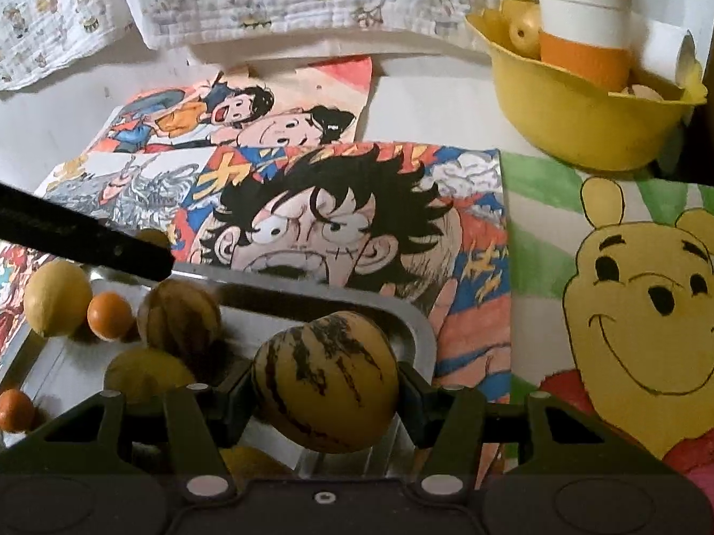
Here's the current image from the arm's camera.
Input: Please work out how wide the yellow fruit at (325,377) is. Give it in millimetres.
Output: That'd be about 44 mm.
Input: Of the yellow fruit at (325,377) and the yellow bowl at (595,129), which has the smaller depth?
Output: I'd say the yellow fruit.
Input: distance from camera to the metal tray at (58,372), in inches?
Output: The depth is 9.7 in.
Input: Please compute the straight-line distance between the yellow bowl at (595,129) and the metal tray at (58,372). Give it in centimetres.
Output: Looks like 43.1 cm.
